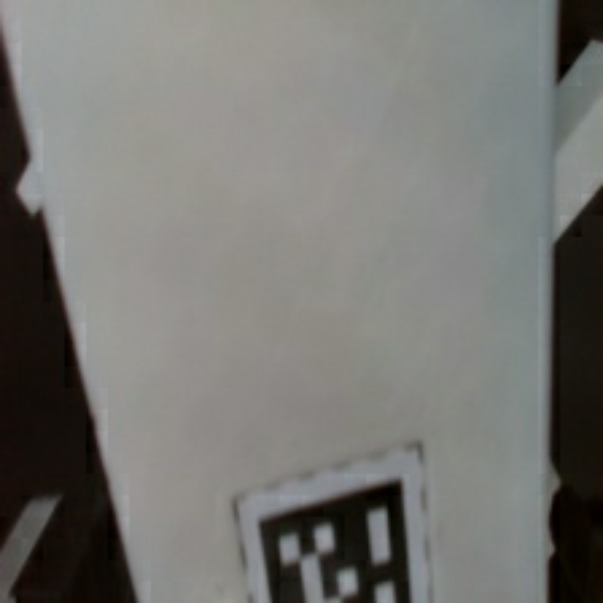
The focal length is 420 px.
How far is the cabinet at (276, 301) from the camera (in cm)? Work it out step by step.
Real size ≈ 5.4 cm
Edges: (68, 301), (547, 301)
Apparent size = 547 − 68 = 479 px
Distance = focal length × real size ÷ apparent size = 420 × 5.4 ÷ 479 = 4.7 cm
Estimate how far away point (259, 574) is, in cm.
6.1
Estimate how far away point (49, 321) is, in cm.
23.4
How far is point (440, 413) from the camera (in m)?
0.06
